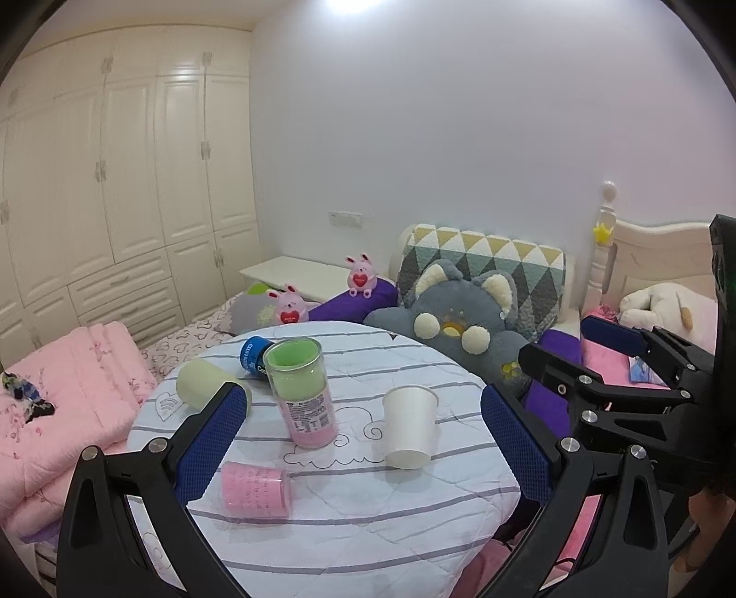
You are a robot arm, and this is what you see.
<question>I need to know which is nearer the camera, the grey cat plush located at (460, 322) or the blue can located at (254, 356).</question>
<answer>The blue can.</answer>
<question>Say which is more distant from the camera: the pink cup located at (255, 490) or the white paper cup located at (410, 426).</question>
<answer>The white paper cup.</answer>
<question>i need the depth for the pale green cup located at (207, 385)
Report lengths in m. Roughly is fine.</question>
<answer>0.34 metres.</answer>
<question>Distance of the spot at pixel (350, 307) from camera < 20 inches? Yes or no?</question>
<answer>No.</answer>
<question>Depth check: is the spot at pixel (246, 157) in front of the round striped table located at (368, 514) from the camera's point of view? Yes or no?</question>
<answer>No.</answer>
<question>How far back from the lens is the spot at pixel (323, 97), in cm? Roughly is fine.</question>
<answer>131 centimetres.</answer>
